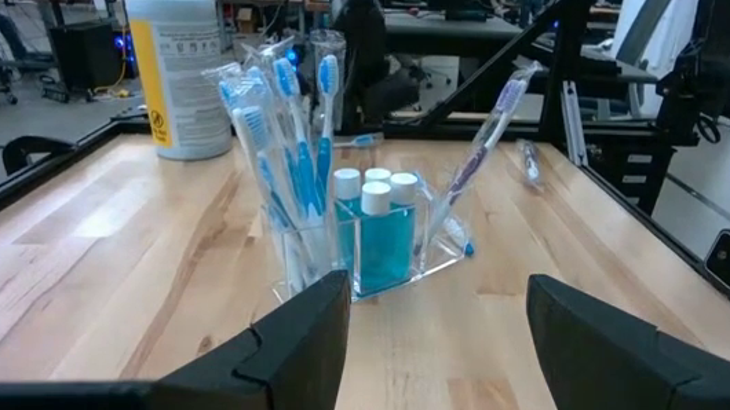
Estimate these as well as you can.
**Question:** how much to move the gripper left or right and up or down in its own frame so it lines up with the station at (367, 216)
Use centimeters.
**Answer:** Left: 3.7 cm, down: 7.0 cm

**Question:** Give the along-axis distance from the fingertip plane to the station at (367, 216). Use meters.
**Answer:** Roughly 0.240 m

